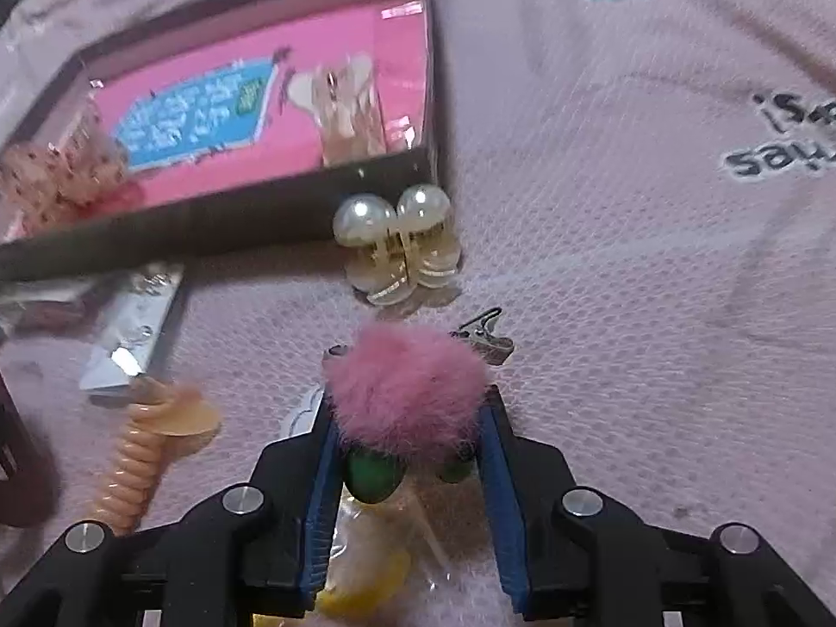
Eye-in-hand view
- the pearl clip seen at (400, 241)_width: 41 mm
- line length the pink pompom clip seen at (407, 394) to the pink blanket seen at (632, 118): 173 mm
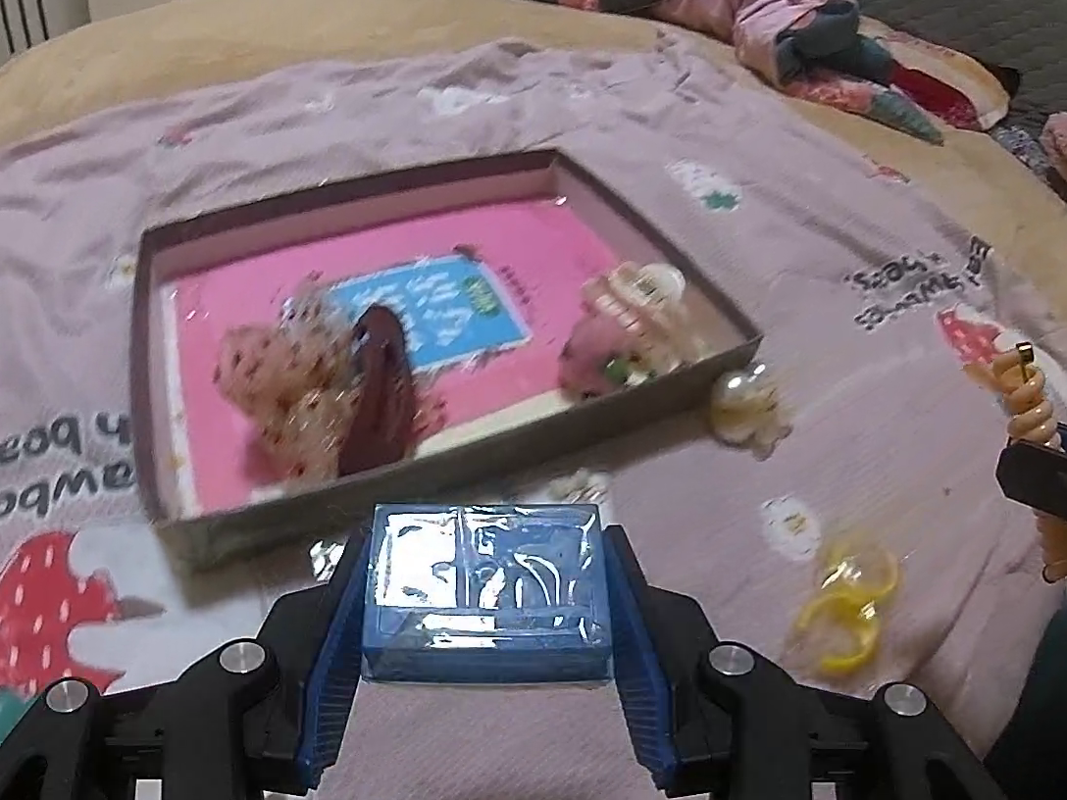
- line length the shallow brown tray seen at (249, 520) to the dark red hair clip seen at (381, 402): 81 mm
